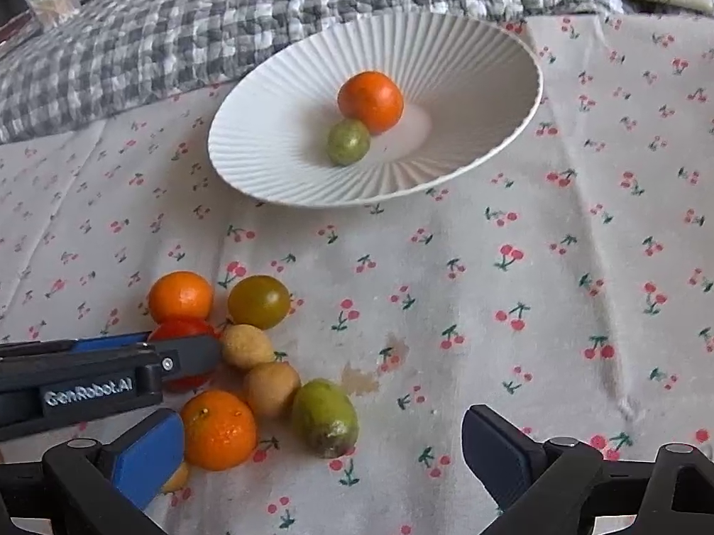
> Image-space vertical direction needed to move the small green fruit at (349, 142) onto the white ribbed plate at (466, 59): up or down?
up
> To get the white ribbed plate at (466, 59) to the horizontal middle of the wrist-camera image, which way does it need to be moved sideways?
left
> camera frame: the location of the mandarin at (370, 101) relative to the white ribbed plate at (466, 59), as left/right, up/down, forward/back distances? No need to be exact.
left by 70mm / down by 41mm / back by 13mm
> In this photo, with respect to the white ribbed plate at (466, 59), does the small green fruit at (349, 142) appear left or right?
left
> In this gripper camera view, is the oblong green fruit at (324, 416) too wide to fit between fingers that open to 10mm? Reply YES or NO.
YES
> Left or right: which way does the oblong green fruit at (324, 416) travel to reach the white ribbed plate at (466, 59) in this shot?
right
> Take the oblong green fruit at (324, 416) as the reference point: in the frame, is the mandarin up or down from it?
up
